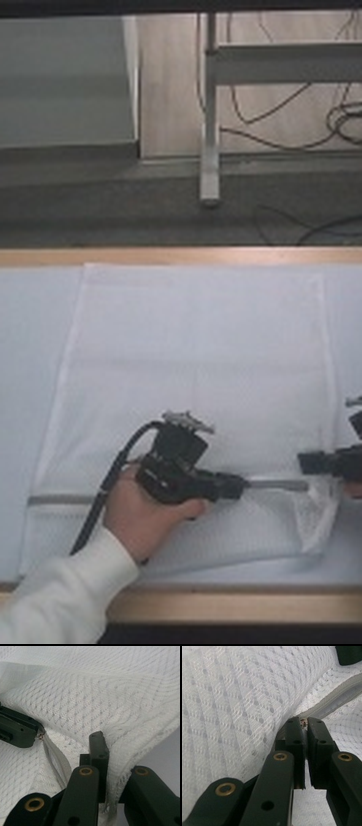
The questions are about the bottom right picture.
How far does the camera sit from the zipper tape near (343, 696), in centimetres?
Approximately 14.6 cm.
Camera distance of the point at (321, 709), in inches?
Approximately 5.6 in.
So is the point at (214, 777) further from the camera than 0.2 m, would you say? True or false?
False.
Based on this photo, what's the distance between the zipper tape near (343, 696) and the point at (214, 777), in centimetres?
Approximately 12.4 cm.
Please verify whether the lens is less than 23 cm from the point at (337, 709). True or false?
True.
